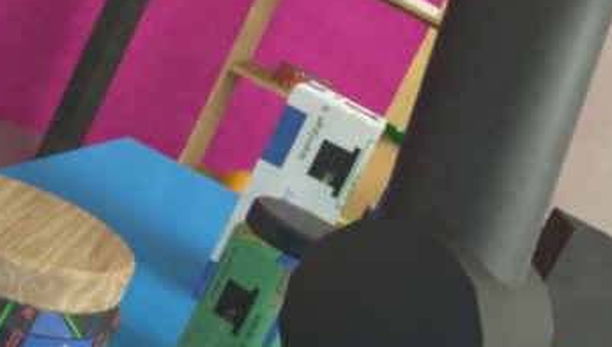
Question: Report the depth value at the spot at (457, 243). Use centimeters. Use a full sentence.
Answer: The spot at (457, 243) lies at roughly 33.7 centimetres from the camera.

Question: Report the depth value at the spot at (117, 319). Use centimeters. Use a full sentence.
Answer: The spot at (117, 319) lies at roughly 32.1 centimetres from the camera.

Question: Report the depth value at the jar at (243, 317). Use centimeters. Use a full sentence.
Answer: The jar at (243, 317) lies at roughly 50.8 centimetres from the camera.

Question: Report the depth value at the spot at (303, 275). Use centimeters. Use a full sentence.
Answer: The spot at (303, 275) lies at roughly 35.2 centimetres from the camera.

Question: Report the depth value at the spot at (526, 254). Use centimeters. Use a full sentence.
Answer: The spot at (526, 254) lies at roughly 35.1 centimetres from the camera.

